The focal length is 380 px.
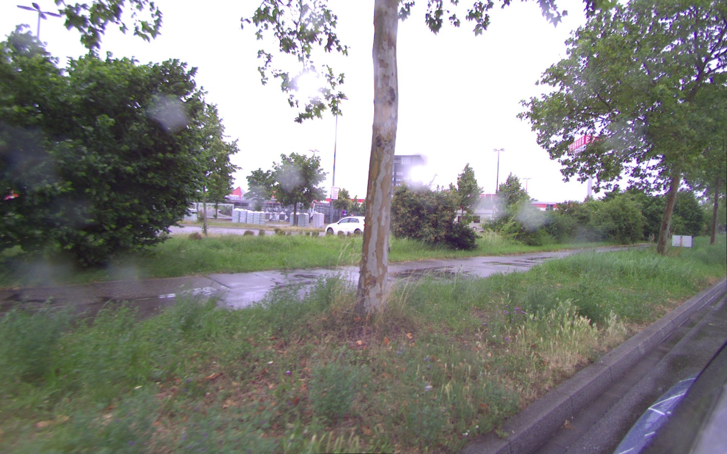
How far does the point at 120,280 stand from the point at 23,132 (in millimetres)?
3190

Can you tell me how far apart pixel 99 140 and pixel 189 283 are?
11.2 feet

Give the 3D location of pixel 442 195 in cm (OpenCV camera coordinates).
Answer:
(389, -123, 1746)

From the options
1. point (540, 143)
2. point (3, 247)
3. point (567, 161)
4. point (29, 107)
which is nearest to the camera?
point (29, 107)

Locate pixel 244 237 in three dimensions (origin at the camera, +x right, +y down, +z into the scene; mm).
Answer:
(-4698, 589, 15523)

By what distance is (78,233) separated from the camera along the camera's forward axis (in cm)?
743

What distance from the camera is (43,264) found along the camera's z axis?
25.1 feet

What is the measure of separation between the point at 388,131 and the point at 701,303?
7143 millimetres

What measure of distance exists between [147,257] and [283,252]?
14.2ft

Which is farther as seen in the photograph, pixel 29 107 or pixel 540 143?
pixel 540 143

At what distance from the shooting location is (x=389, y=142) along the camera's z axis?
414 centimetres

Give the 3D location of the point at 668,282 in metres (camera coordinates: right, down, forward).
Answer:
(6.98, 1.31, 8.46)

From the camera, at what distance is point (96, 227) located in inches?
319

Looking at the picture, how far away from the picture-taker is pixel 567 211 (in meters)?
28.0

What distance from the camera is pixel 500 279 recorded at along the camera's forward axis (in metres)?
8.19

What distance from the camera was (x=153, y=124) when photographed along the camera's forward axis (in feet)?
26.1

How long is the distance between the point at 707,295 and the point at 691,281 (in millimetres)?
974

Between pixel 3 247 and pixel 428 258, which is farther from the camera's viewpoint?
pixel 428 258

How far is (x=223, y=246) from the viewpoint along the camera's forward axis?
46.5 feet

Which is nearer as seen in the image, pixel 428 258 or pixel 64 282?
pixel 64 282

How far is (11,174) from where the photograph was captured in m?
7.28

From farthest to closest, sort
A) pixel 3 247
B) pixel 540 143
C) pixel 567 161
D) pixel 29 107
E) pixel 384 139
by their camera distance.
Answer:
pixel 567 161, pixel 540 143, pixel 3 247, pixel 29 107, pixel 384 139

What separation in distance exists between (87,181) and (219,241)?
7.64 metres
